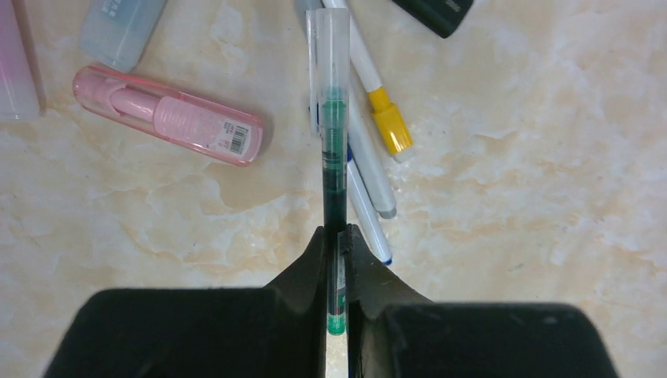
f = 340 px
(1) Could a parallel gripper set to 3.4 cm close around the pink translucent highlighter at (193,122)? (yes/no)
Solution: yes
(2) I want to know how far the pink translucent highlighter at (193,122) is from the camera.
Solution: I'd estimate 159 mm.
